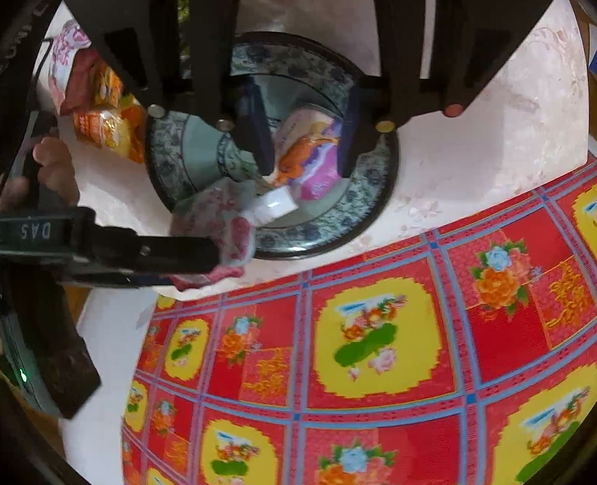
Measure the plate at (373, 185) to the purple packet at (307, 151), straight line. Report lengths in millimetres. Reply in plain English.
The distance from the plate at (373, 185) to the purple packet at (307, 151) is 54 mm.
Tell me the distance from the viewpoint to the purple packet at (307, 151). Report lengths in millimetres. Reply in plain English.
Along the camera's viewing axis, the purple packet at (307, 151) is 125 mm out.
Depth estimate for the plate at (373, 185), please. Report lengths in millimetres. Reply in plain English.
In camera coordinates, the plate at (373, 185) has a depth of 149 mm.
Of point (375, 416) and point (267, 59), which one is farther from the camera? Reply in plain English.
From the camera's viewpoint, the farther of point (267, 59) and point (375, 416) is point (375, 416).
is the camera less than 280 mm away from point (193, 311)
No
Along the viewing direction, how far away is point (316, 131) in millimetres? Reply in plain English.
Point (316, 131) is at a depth of 117 mm.
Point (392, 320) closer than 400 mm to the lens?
Yes
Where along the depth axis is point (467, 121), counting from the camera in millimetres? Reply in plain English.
Point (467, 121) sits 111 mm from the camera.
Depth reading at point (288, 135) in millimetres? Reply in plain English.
The scene depth at point (288, 135) is 121 mm.
